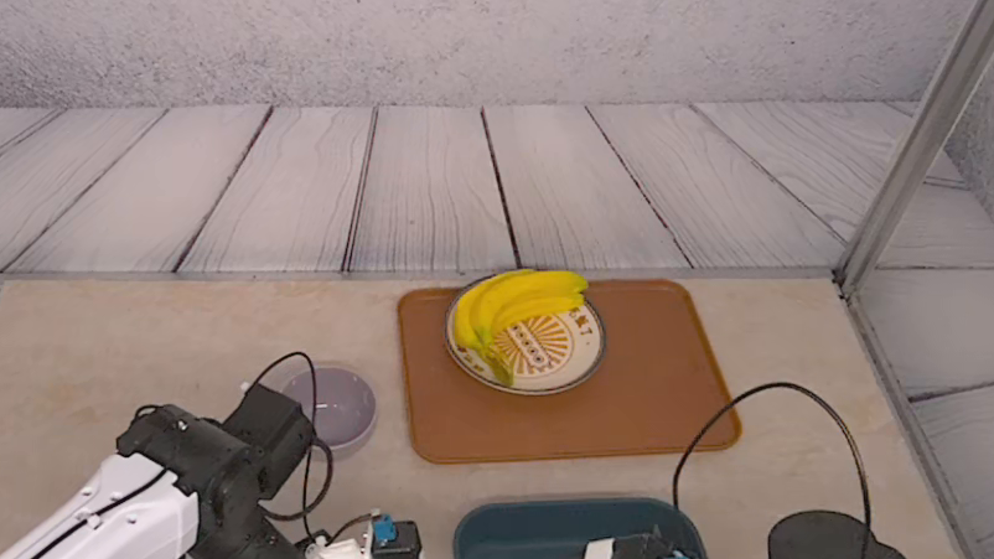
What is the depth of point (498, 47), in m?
1.02
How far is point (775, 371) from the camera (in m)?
1.12
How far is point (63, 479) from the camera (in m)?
1.05
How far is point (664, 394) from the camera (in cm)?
109.6
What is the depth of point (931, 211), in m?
1.13
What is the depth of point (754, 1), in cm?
98.1
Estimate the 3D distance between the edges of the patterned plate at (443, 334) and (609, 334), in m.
0.20
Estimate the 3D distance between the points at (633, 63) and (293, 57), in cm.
37.7
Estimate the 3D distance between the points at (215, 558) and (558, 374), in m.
0.58
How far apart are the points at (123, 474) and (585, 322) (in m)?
0.74
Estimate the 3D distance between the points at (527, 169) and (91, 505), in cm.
76.7
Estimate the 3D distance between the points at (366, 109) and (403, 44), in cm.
9.1
